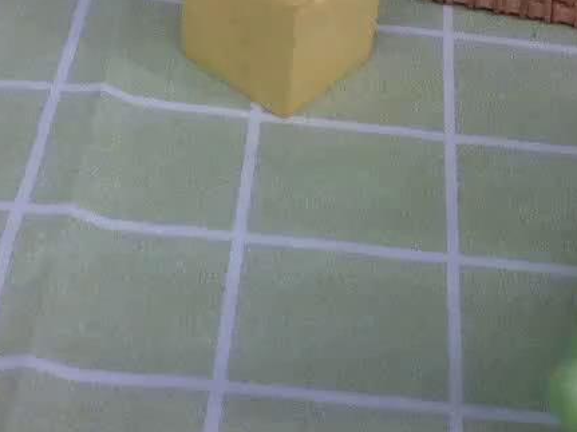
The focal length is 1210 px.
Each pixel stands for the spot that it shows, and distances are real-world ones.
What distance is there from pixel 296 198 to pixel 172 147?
3.2 cm

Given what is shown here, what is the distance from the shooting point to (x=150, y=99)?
293 millimetres

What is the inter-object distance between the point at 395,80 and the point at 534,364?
0.293ft

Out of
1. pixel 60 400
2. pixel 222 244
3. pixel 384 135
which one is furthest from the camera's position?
pixel 384 135

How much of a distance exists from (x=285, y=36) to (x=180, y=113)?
0.034m

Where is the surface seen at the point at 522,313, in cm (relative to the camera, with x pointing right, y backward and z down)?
(5.1, -25.9, 2.1)

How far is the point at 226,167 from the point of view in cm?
28.0

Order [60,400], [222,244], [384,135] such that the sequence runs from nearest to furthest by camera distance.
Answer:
[60,400] < [222,244] < [384,135]

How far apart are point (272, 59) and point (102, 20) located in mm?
53

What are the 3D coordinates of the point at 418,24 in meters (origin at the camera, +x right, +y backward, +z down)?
(0.035, -0.321, -0.051)

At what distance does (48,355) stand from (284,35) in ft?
0.292

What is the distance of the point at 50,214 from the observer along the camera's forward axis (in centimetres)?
26.5

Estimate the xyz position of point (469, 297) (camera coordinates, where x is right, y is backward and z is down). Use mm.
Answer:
(39, -260, 18)

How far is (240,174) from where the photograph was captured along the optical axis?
0.279 metres

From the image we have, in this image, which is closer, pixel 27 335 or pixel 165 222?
pixel 27 335

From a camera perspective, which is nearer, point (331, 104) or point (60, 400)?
point (60, 400)

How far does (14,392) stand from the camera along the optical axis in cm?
23.5

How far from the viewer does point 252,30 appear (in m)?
0.281

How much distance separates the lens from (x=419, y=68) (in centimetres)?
31.0

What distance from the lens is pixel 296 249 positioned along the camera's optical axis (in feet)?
0.871

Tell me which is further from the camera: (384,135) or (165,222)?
(384,135)

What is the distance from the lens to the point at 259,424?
23.5 centimetres
